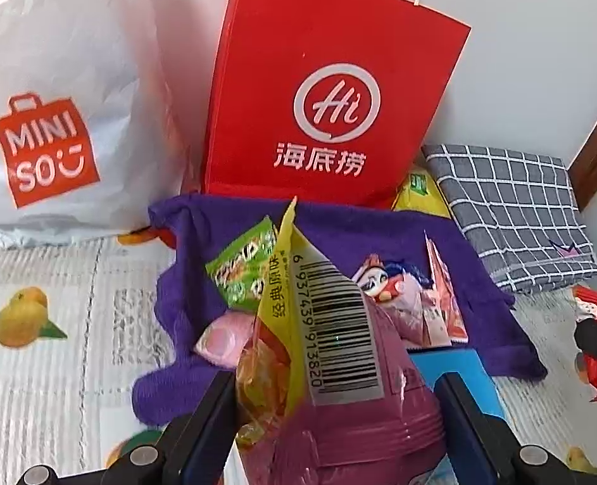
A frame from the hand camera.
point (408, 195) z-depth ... 48 centimetres
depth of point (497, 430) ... 7 centimetres
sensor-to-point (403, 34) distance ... 31 centimetres
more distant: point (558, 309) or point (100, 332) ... Point (558, 309)
